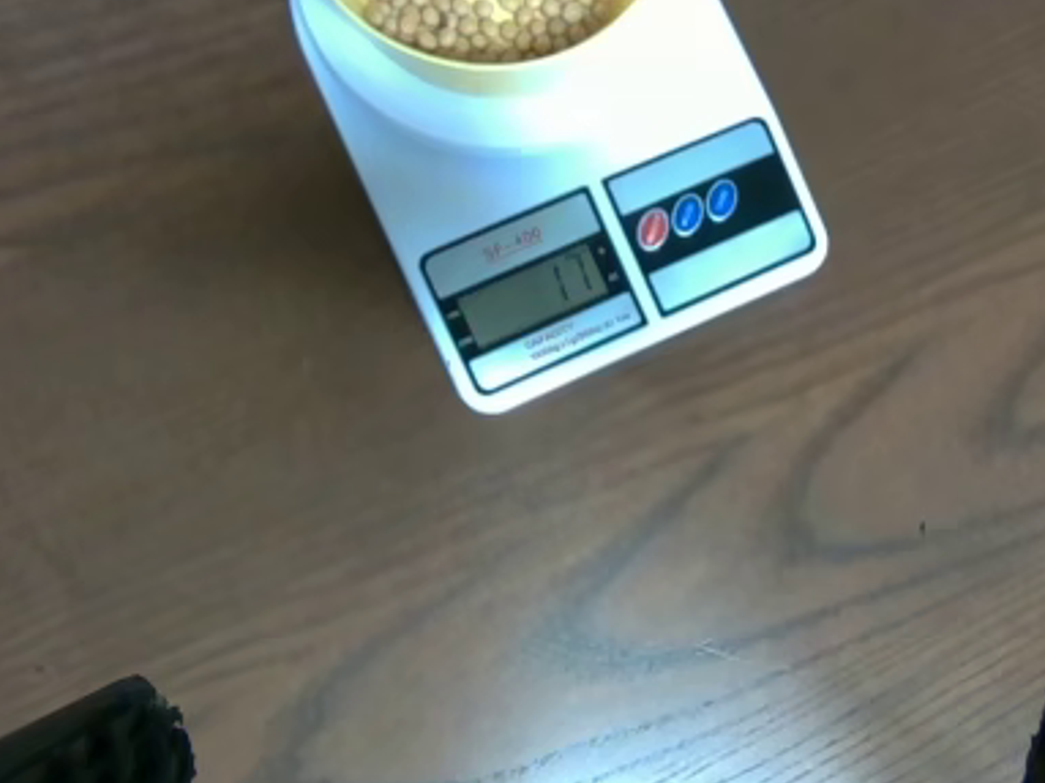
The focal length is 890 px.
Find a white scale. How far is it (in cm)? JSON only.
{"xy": [598, 214], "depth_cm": 32.6}
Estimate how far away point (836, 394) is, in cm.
34.9
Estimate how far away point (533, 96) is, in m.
0.293
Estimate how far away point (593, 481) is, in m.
0.336
